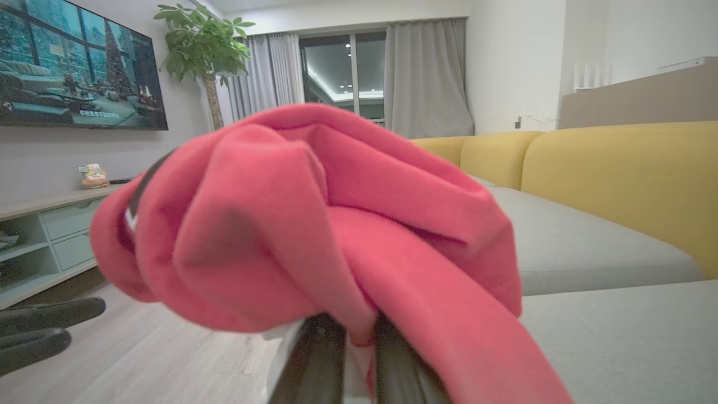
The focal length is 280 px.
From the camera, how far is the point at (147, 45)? roughly 211 cm
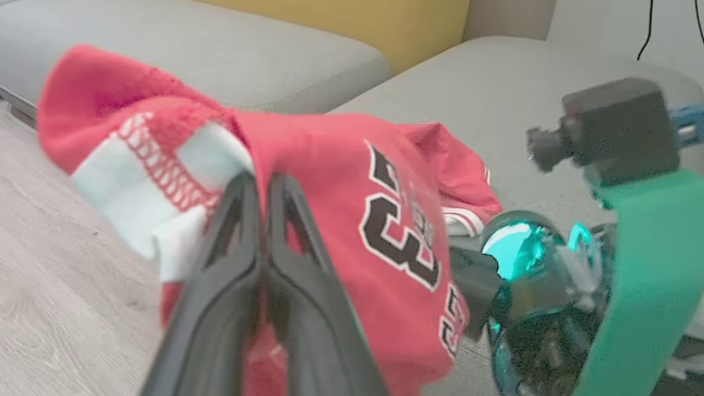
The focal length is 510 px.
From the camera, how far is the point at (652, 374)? roughly 21 cm
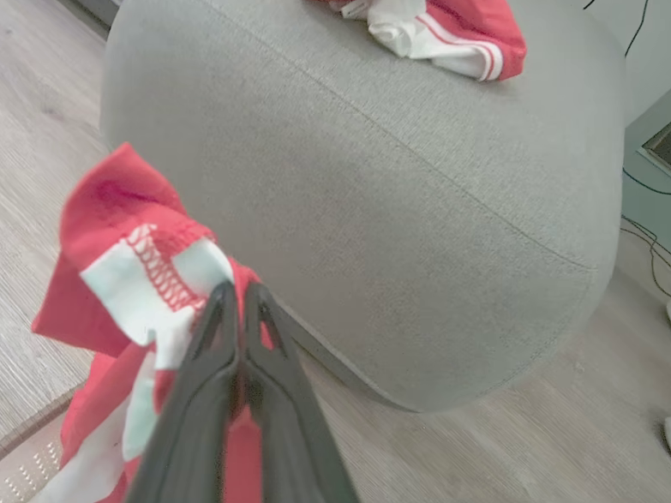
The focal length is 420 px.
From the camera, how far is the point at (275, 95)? roughly 36 cm
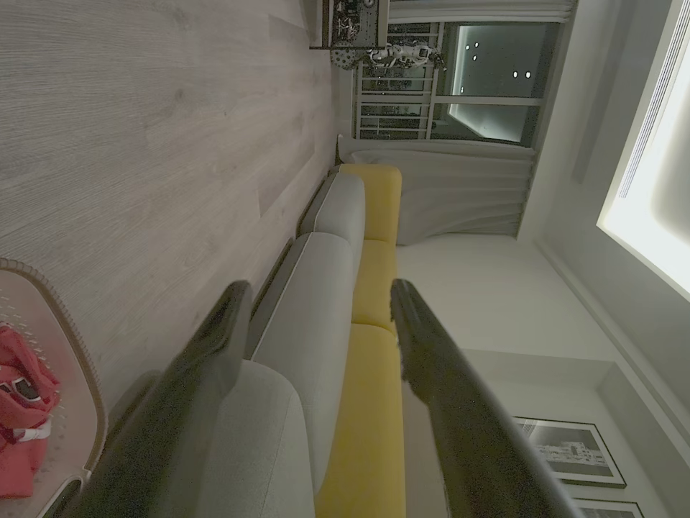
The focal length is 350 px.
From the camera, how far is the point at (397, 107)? roughly 369 cm
